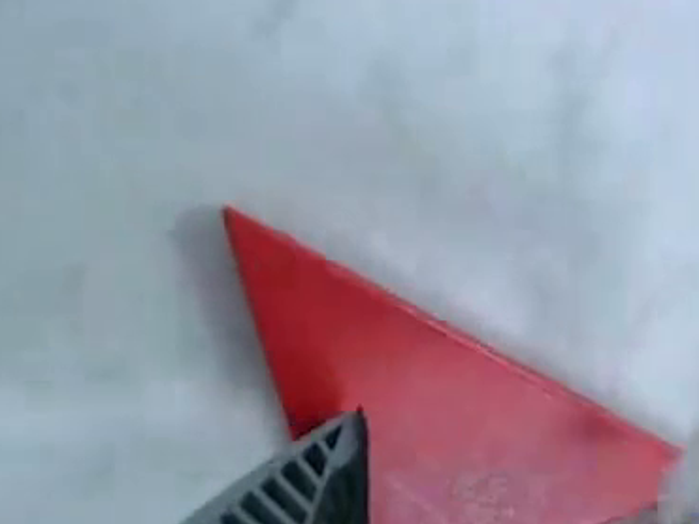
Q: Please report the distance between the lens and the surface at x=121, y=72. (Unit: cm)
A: 12.6
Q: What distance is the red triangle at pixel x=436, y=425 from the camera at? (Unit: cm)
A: 13.4
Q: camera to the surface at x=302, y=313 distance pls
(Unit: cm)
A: 12.9
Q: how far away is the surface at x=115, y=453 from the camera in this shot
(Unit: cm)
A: 13.3
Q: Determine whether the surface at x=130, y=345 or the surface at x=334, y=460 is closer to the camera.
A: surface at x=334, y=460
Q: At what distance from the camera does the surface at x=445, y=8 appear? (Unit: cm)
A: 13.6
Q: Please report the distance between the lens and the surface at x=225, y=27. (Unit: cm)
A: 12.9
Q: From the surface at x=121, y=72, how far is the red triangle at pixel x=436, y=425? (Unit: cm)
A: 7.1
